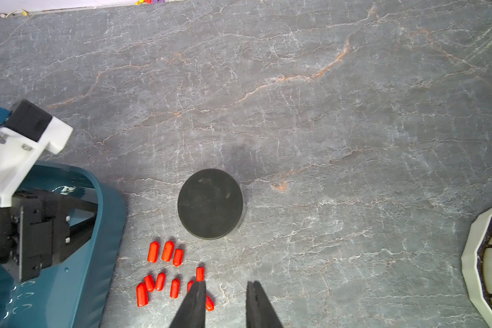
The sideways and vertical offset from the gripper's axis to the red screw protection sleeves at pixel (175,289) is 6 cm left and 13 cm down.
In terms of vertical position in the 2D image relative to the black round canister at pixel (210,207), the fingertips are further down.
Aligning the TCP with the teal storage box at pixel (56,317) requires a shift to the left.
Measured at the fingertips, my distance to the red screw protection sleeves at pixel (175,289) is 18 cm.
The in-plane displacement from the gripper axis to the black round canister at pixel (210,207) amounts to 2 cm left and 3 cm down.
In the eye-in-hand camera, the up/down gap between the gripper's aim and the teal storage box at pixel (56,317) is 18 cm down.
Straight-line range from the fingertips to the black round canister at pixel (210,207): 12 cm.
